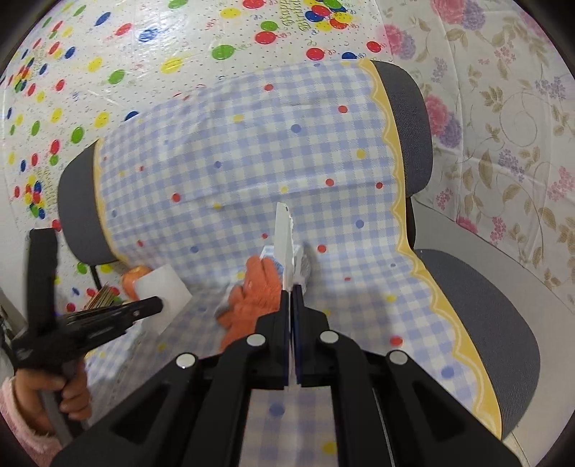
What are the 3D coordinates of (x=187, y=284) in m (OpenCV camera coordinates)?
(-0.192, 0.082, 0.395)

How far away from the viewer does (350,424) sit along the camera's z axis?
0.040 metres

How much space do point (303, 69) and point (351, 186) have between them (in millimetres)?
222

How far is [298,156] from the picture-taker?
0.319 meters

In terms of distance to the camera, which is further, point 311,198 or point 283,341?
point 311,198

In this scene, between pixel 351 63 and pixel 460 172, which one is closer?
pixel 351 63

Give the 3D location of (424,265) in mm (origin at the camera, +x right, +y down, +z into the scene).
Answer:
(213, 35, 296)

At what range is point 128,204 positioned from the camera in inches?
12.83

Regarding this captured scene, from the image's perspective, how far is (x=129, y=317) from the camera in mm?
145

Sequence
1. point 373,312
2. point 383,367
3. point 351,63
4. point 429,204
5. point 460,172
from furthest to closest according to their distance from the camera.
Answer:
point 429,204, point 460,172, point 351,63, point 373,312, point 383,367

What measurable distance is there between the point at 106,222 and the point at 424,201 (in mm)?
818

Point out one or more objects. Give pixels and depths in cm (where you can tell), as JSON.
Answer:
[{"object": "blue-white wrapper", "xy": [270, 253]}, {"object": "grey chair", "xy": [406, 126], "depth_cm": 29.0}, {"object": "orange glove", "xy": [255, 298], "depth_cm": 25.7}, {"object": "blue checked cloth", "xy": [252, 162], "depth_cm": 32.0}]

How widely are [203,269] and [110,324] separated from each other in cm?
27.2

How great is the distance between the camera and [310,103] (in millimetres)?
298

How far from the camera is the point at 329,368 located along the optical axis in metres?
0.068

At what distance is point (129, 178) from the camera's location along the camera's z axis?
0.313m

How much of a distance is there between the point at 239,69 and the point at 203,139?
243 mm

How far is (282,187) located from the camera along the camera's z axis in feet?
1.094
